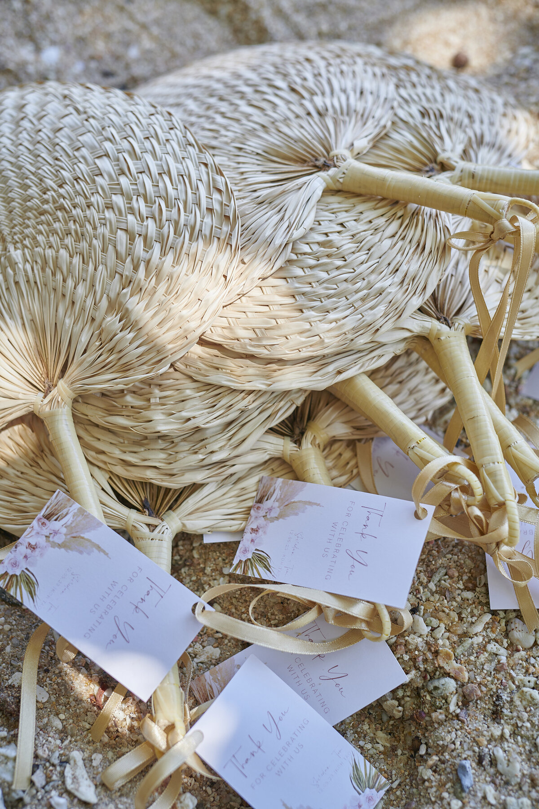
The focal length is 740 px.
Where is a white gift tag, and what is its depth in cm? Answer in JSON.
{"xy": [318, 672], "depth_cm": 36.5}
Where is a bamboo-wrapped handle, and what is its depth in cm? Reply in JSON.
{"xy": [476, 422], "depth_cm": 36.9}
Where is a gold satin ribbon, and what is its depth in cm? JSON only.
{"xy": [316, 604], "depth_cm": 36.7}
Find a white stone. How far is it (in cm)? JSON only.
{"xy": [79, 779], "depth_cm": 33.7}
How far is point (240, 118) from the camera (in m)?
0.433
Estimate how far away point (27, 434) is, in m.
0.397
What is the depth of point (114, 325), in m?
0.351
